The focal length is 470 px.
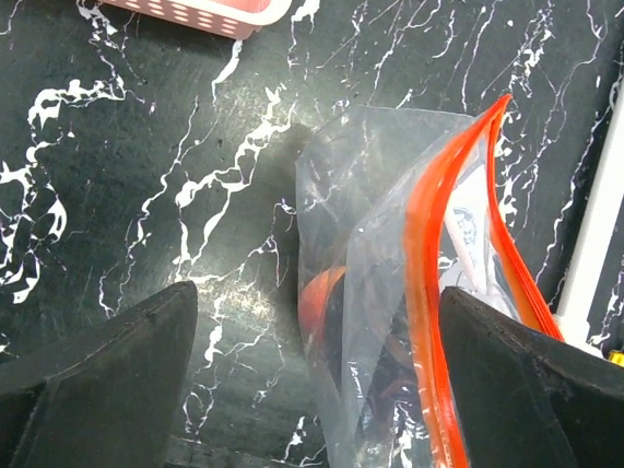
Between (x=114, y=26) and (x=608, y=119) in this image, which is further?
(x=608, y=119)

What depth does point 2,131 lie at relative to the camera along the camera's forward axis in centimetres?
31.3

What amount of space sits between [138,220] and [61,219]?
0.050 meters

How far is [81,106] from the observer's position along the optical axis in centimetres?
32.1

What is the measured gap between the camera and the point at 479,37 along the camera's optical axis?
1.243 feet

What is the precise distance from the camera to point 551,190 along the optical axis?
0.418 meters

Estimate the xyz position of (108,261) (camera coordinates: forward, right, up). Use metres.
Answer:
(0.342, -0.146, -0.020)

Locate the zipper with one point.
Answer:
(424, 303)

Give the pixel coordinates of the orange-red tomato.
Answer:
(319,303)

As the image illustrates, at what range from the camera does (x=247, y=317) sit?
0.372 m

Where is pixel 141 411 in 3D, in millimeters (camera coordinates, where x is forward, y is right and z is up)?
(107, -39, -40)

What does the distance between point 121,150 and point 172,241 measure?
7.2 cm

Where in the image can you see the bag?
(383, 224)

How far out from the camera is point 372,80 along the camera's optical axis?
0.364 m

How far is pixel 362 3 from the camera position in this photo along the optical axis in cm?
35.3

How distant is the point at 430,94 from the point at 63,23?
0.873ft

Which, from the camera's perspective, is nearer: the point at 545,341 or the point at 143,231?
the point at 545,341

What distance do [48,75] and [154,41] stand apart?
7.3cm

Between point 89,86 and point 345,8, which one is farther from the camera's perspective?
point 345,8

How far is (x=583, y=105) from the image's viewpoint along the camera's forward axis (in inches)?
16.20
